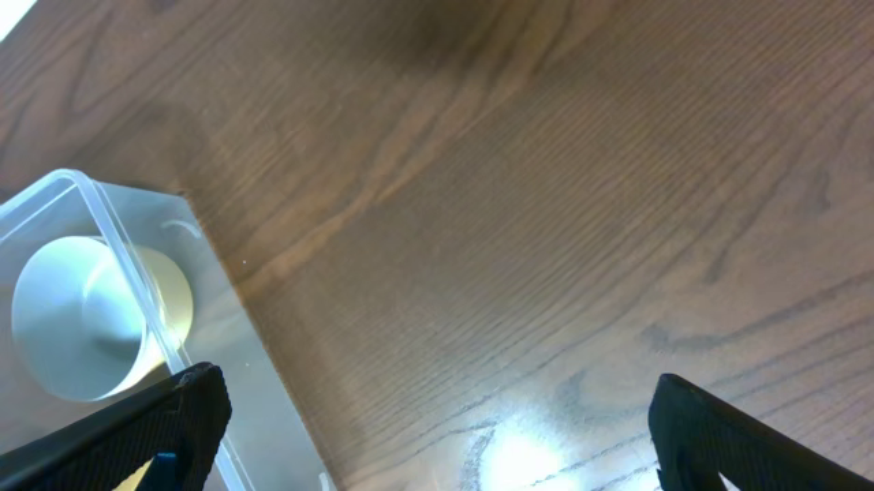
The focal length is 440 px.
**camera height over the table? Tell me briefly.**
The lens's height over the table is 31.5 cm.

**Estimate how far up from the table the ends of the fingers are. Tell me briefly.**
To bring its tips level with the table, the hand must descend 22.4 cm.

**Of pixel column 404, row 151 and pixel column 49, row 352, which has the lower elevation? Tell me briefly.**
The one that's lower is pixel column 404, row 151.

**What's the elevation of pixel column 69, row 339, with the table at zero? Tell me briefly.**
Relative to the table, the height of pixel column 69, row 339 is 4.1 cm.

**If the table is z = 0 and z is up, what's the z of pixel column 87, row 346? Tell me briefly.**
Pixel column 87, row 346 is 3.5 cm above the table.

